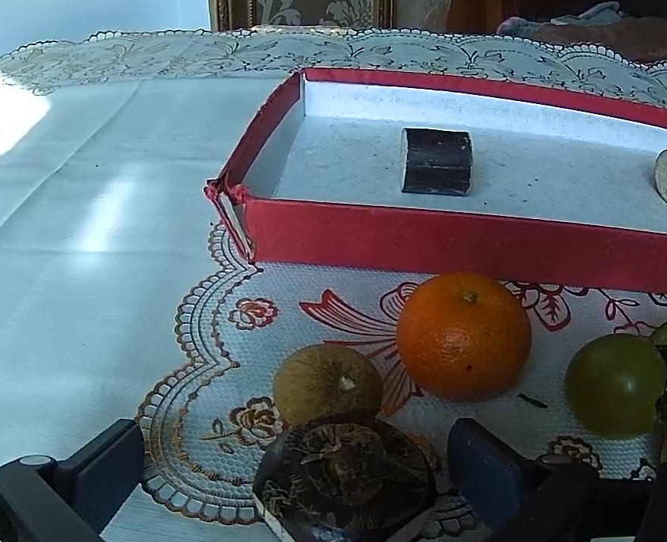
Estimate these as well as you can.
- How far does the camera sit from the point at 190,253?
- About 24.1 cm.
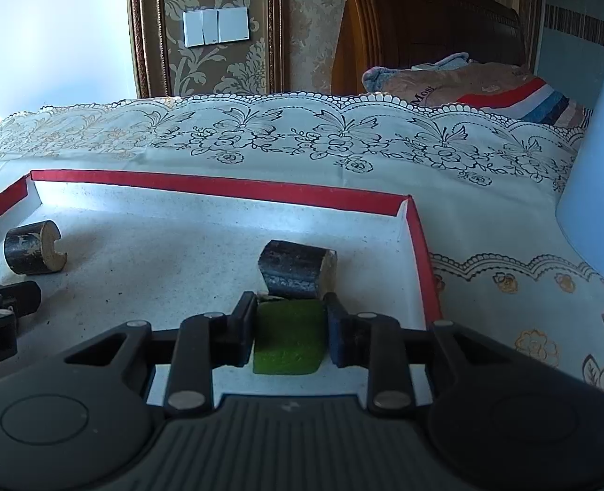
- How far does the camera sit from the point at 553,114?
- About 118.6 cm.
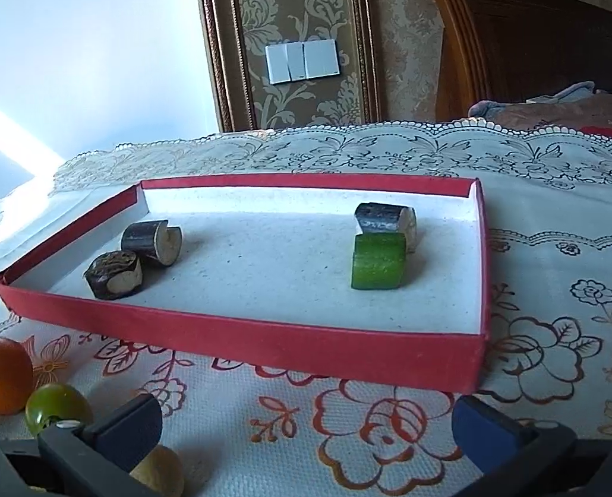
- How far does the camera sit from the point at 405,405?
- About 17.8 cm.
